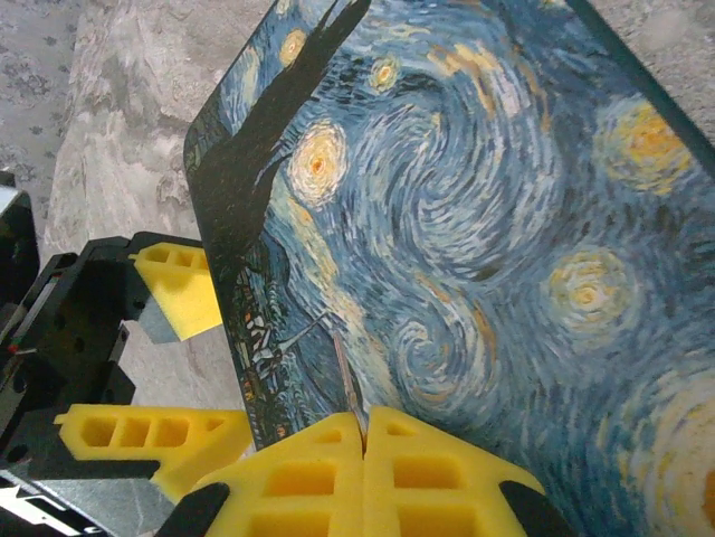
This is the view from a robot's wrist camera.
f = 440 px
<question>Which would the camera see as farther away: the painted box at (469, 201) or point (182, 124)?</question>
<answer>Point (182, 124).</answer>
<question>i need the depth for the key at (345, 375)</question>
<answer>Around 107 millimetres.</answer>
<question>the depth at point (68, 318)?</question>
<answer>Around 186 millimetres.</answer>
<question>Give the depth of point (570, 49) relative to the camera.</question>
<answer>Around 77 millimetres.</answer>
